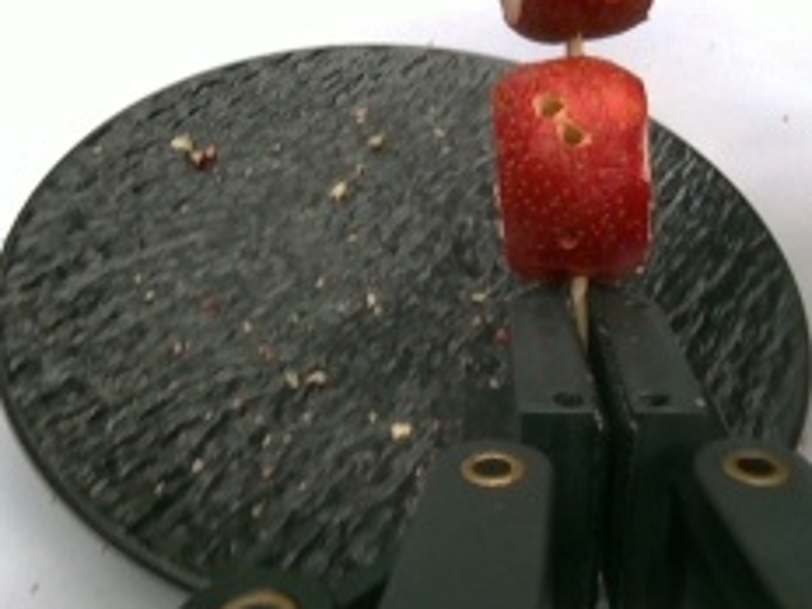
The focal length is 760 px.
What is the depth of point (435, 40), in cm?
32.6
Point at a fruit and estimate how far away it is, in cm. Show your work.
Pixel: (568, 103)
Edge pixels: (572, 57), (572, 274)
Apparent size = 274 - 57 = 217 px
Physical size ≈ 2.6 cm
Depth = focal length * physical size / apparent size = 760 * 2.6 / 217 = 9.1 cm
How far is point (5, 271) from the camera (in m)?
0.177
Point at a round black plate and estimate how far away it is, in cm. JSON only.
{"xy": [250, 302], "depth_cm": 19.8}
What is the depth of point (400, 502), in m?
0.165
